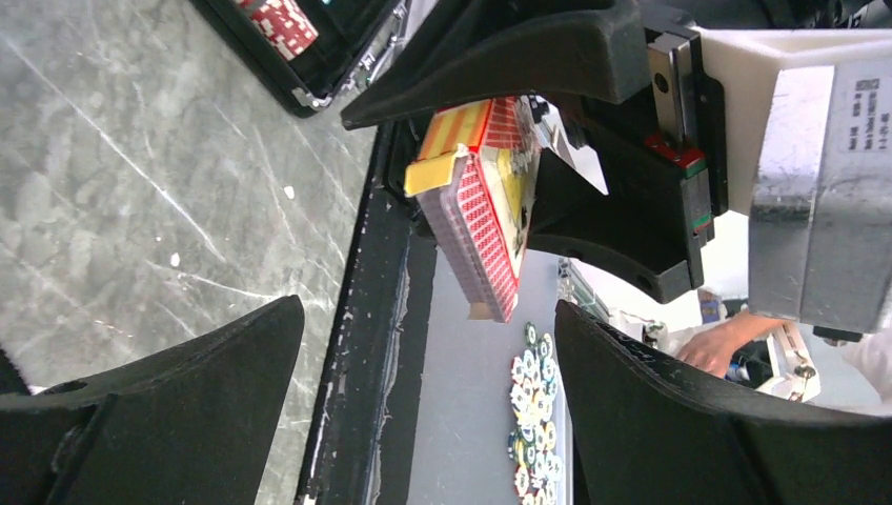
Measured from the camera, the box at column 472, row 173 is 13 centimeters away.
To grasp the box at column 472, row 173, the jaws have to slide right.
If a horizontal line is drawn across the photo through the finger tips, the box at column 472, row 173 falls above it.
